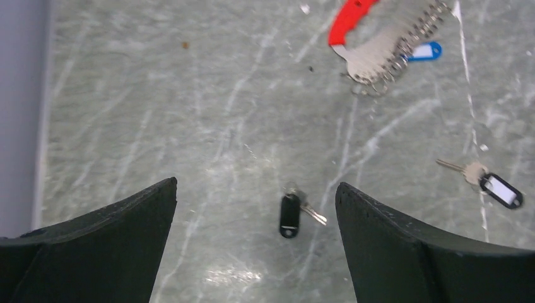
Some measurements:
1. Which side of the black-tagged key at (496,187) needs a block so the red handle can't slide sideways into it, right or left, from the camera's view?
left
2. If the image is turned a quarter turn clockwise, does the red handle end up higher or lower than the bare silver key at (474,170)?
higher
